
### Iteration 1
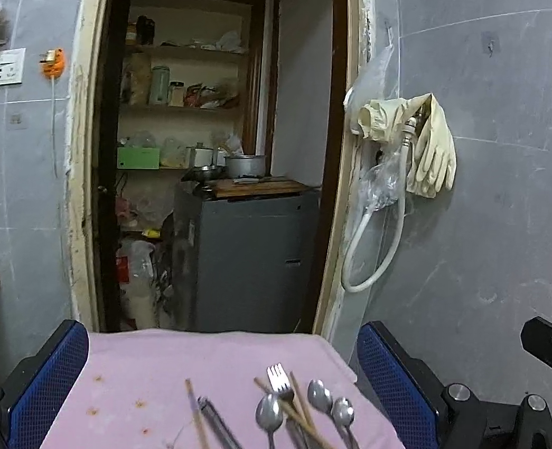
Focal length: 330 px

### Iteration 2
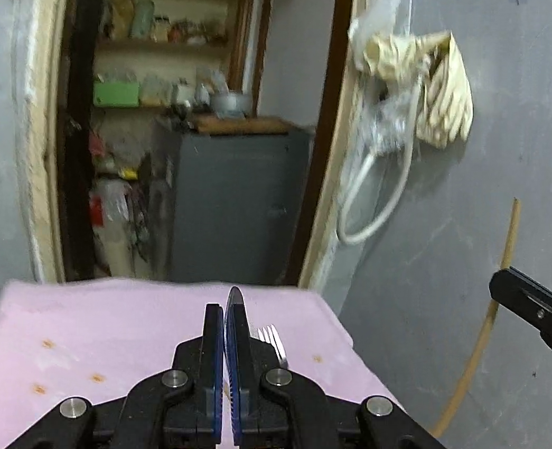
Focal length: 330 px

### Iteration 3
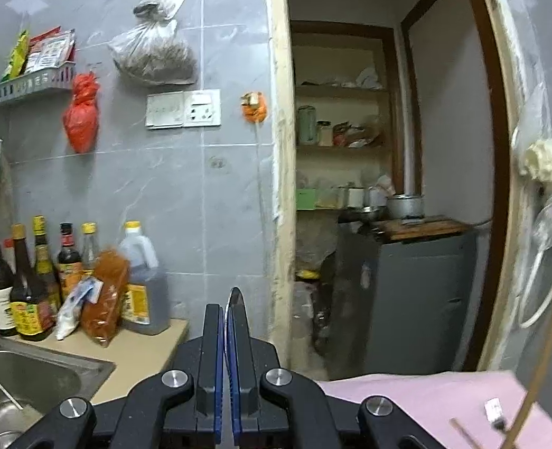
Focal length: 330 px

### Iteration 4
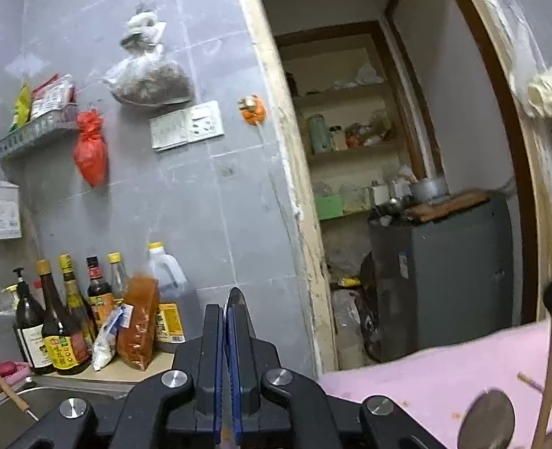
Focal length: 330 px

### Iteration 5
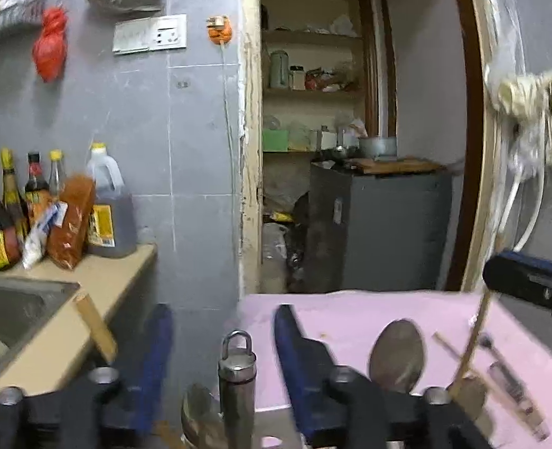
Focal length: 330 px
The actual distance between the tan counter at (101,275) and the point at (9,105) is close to 55.3 centimetres.
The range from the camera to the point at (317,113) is 202.9 centimetres.
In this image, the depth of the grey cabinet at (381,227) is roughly 118.4 centimetres.
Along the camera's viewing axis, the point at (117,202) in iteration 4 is 74.6 centimetres out.
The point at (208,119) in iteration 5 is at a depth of 68.6 centimetres.
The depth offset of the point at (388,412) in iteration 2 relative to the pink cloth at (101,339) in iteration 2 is -25.8 centimetres.
